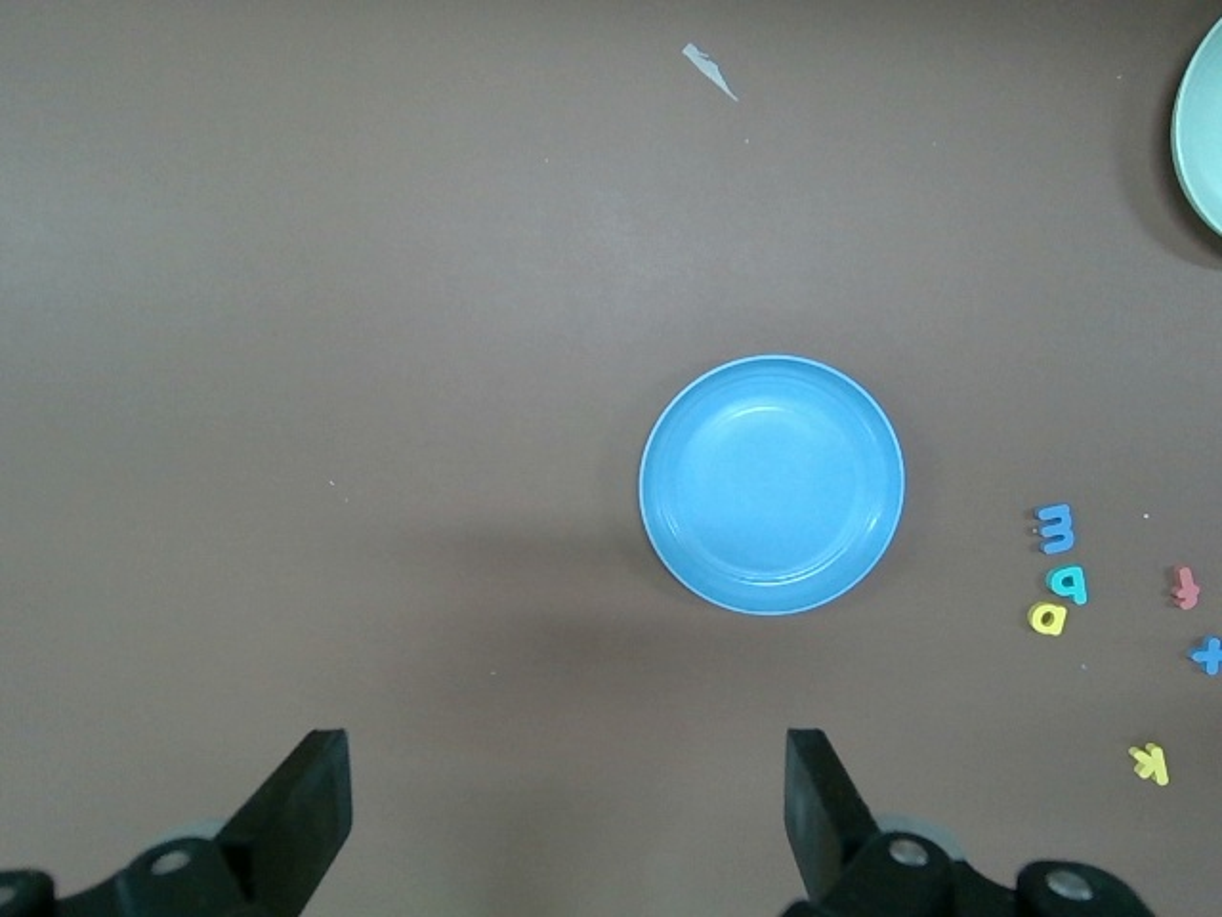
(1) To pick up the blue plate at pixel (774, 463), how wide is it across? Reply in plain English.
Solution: roughly 20 cm
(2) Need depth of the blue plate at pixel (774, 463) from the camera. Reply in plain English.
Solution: About 57 cm from the camera.
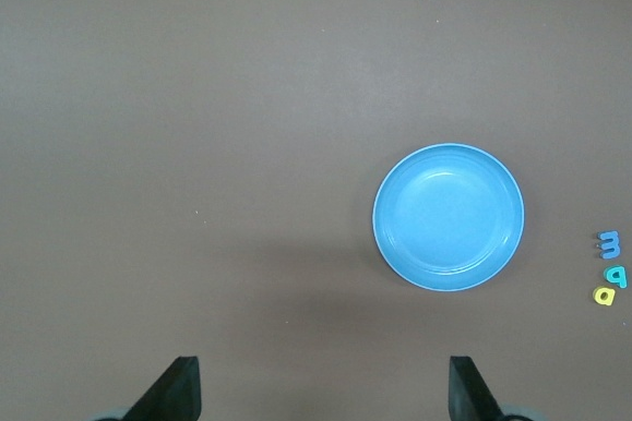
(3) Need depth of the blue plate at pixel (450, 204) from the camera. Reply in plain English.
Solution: About 57 cm from the camera.
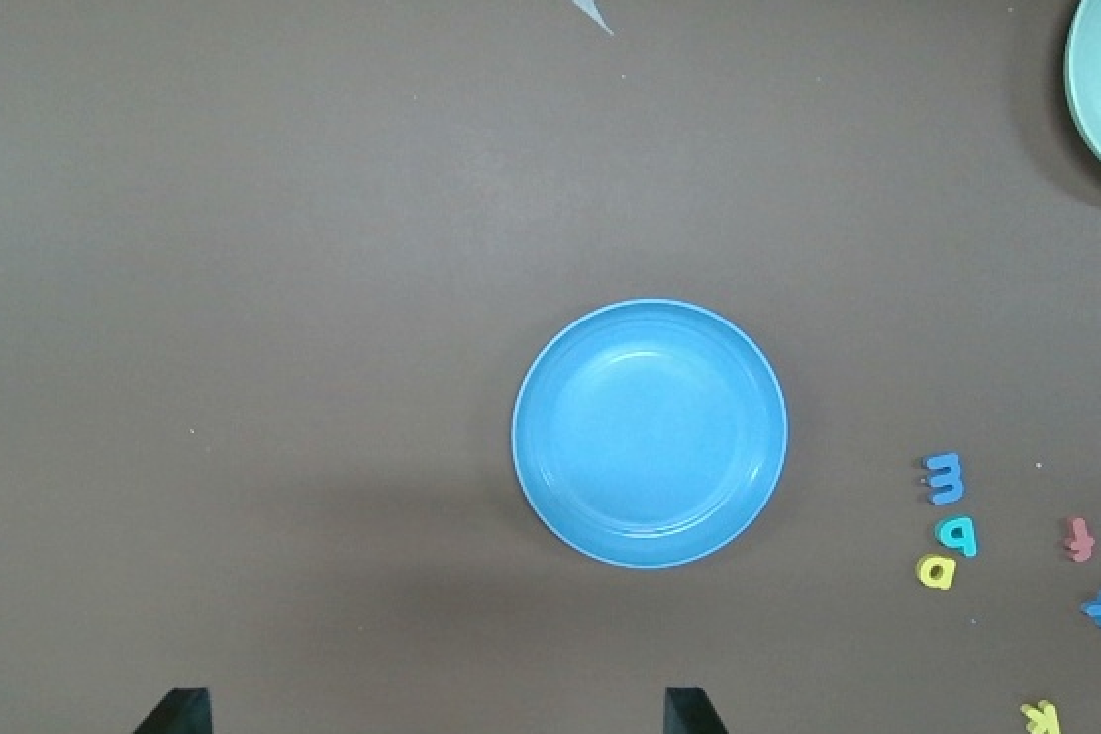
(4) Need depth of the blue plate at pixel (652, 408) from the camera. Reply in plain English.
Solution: About 56 cm from the camera.
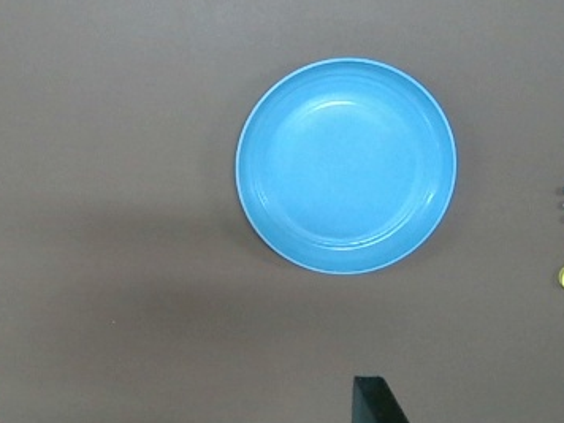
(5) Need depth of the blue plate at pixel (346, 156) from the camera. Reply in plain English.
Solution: About 56 cm from the camera.
